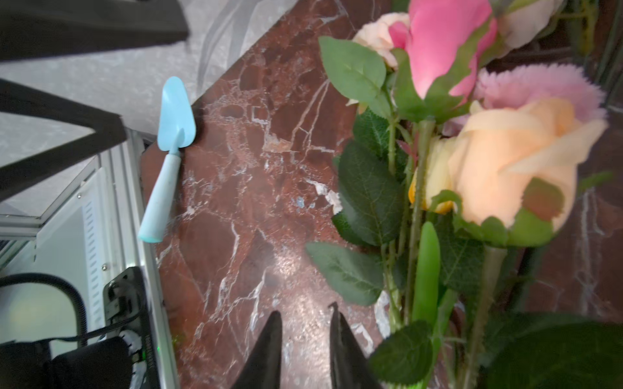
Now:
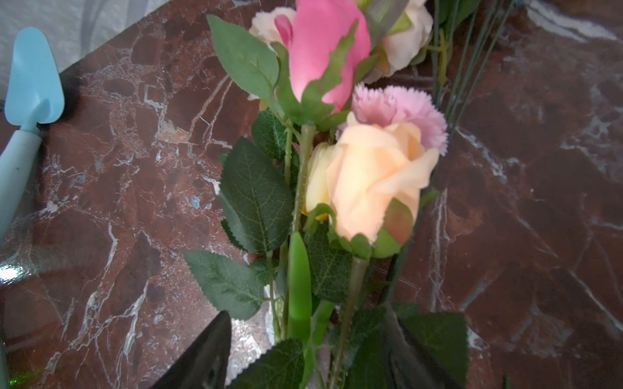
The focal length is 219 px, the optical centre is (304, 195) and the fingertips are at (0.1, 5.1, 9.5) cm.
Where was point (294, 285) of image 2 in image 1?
[423, 272]
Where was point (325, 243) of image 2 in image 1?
[451, 234]
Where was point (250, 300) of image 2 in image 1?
[370, 288]
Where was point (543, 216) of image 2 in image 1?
out of view
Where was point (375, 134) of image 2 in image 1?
[508, 116]
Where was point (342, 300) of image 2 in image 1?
[475, 293]
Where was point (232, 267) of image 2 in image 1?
[352, 257]
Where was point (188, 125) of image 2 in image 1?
[289, 136]
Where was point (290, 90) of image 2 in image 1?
[412, 89]
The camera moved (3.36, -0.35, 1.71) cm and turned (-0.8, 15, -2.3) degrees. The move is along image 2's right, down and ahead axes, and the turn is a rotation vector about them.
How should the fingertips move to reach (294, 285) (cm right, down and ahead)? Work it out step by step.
In image 1: (423, 272)
Lens distortion: small
Without the rotation = (423, 272) rotated by (0.8, -15, 2.3) degrees = (354, 265)
Shift in x = 354 - 294 = 60 px
Pixels from centre = 354 - 304 = 50 px
Depth = (focal length * move right - pixels from centre * move ahead) / shift = (219 * 3.36 - 50 * 1.71) / 60 = (735.84 - 85.5) / 60 = 650.34 / 60 = 10.8 cm
Right of the camera ~ -0.5 cm
Down from the camera ~ 4.1 cm
From the fingertips = (right, down, depth) - fingertips = (-0.5, 4.1, 10.8) - (0.1, 5.1, 9.5) = (-0.6, -1.0, 1.3) cm
Between the fingers? no
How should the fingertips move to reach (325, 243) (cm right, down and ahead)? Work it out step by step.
In image 1: (451, 234)
Lens distortion: small
Without the rotation = (451, 234) rotated by (0.8, -15, 2.3) degrees = (377, 230)
Shift in x = 377 - 325 = 52 px
Pixels from centre = 377 - 304 = 73 px
Depth = (focal length * move right - pixels from centre * move ahead) / shift = (219 * 3.36 - 73 * 1.71) / 52 = (735.84 - 124.83) / 52 = 611.01 / 52 = 11.8 cm
Right of the camera ~ 1.2 cm
Down from the camera ~ 2.4 cm
From the fingertips = (right, down, depth) - fingertips = (1.2, 2.4, 11.8) - (0.1, 5.1, 9.5) = (1.1, -2.7, 2.3) cm
Between the fingers? no
